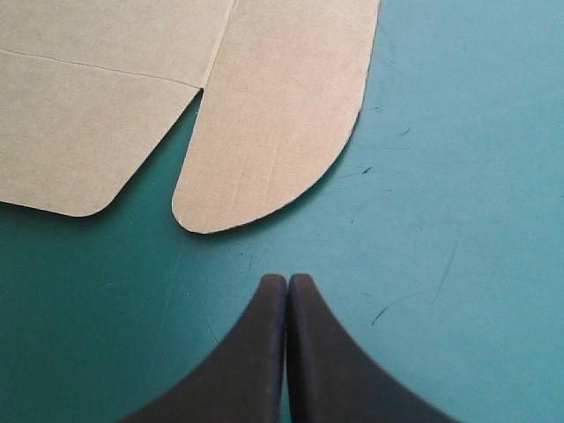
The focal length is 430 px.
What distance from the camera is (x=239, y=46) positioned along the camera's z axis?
10.41 inches

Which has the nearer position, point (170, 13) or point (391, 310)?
point (391, 310)

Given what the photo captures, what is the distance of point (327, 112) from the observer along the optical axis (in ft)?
0.81

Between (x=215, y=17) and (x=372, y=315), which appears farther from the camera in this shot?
(x=215, y=17)

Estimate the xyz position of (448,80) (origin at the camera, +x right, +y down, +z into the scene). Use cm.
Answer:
(9.4, -6.2, 24.8)

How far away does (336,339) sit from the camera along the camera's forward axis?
8.5 cm

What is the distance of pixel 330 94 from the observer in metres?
0.25

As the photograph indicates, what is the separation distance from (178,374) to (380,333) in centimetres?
9.1

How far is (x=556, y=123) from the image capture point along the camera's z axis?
0.23 meters

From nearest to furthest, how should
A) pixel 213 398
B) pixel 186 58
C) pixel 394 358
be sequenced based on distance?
1. pixel 213 398
2. pixel 394 358
3. pixel 186 58

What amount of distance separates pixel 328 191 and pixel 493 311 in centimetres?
9.3

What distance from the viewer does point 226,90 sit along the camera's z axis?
0.845 ft

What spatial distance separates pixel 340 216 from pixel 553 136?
0.401 ft

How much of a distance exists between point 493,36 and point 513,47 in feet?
0.04

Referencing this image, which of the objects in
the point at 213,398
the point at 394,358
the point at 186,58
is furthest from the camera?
the point at 186,58

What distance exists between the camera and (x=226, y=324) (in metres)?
0.20

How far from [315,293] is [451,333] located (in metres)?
0.12

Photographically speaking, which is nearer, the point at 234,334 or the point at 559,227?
the point at 234,334

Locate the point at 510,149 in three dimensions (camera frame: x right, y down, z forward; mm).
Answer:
(120, -22, 229)

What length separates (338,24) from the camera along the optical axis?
0.892 ft

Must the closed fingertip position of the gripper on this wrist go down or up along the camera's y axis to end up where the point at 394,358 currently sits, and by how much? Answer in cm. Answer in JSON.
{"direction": "down", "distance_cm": 4.1}

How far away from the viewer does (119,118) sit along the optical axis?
248mm

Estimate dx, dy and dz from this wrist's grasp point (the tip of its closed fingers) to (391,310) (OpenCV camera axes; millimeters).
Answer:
(49, 23, 78)

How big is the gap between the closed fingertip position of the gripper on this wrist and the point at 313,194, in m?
0.11

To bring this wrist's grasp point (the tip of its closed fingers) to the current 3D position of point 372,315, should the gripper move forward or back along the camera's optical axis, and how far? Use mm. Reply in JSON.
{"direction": "forward", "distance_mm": 79}

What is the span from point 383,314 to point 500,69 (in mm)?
157

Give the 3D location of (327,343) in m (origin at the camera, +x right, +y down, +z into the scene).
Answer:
(0.009, 0.029, 0.084)
